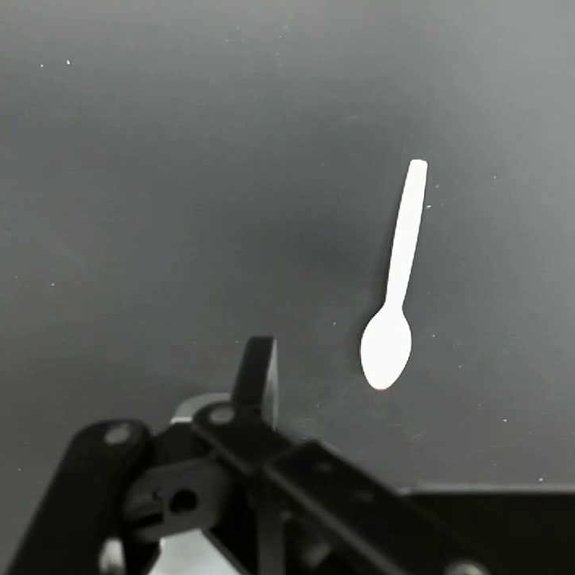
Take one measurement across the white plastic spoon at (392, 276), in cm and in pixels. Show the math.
True size ≈ 13.3 cm
Edge pixels: (381, 390), (400, 194)
Size in the image = √((400 - 381)² + (390 - 194)²) = 197 px
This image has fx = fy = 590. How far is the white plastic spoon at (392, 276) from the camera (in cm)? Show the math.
Depth = focal length · true size / size in the image = 590 · 13.3 / 197 = 39.8 cm
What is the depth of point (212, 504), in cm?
11.5
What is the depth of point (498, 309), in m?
0.38
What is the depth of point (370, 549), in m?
0.07
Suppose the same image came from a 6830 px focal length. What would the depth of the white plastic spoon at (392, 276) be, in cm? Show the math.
Depth = focal length · true size / size in the image = 6830 · 13.3 / 197 = 461.1 cm
